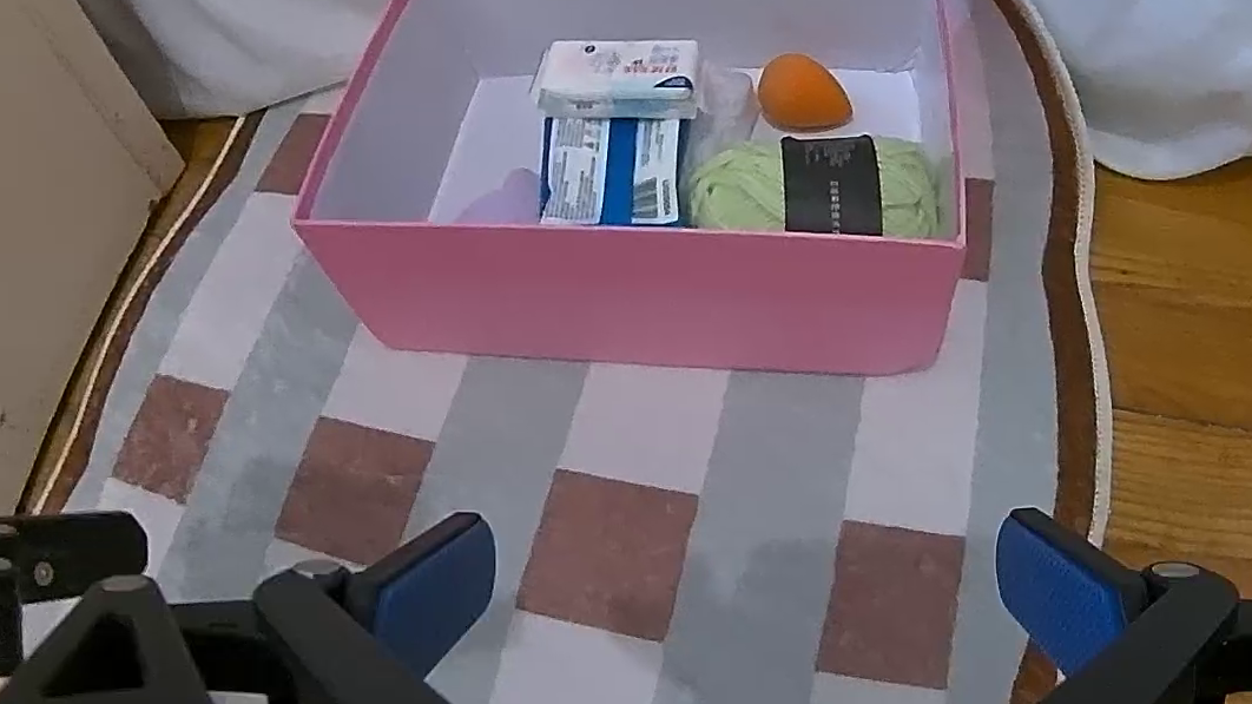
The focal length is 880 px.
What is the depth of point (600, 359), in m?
0.41
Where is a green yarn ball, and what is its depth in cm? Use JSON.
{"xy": [814, 185], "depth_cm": 36.6}
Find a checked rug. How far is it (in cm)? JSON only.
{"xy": [625, 453], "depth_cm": 38.4}
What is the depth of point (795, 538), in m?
0.36
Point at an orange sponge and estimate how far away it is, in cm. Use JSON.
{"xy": [804, 91], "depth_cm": 44.8}
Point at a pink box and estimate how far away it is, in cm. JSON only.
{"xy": [637, 297], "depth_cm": 35.1}
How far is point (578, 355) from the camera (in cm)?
40.4
